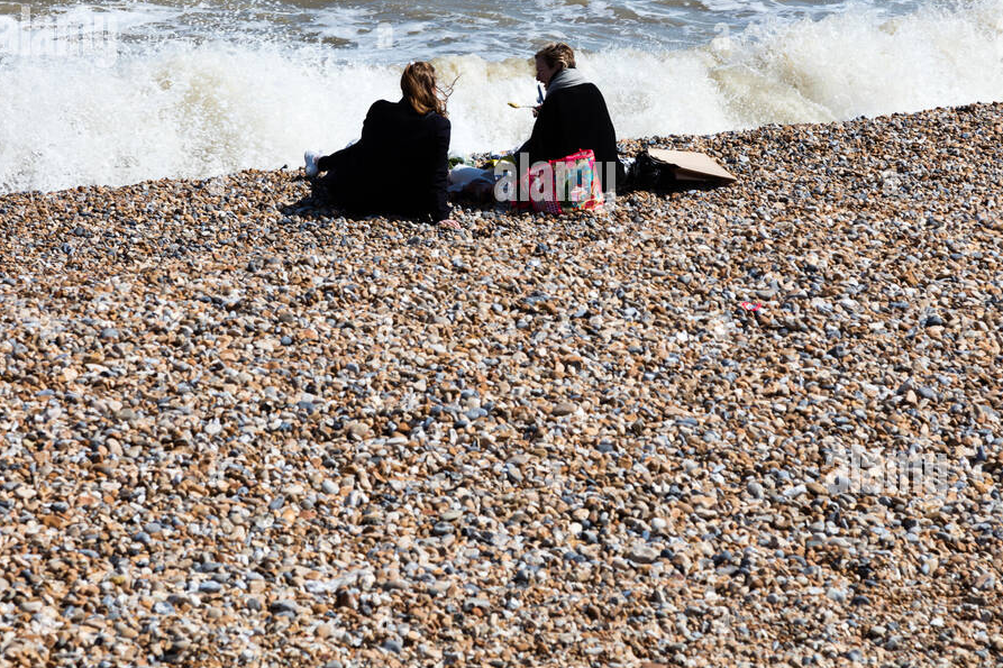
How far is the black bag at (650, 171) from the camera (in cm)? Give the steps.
Endpoints: (619, 179), (675, 179)
True size ≈ 37.6 cm
Size in the image = 675 − 619 = 56 px
Focal length ≈ 1310 px
Depth = focal length × true size ÷ size in the image = 1310 × 37.6 ÷ 56 = 879.6 cm
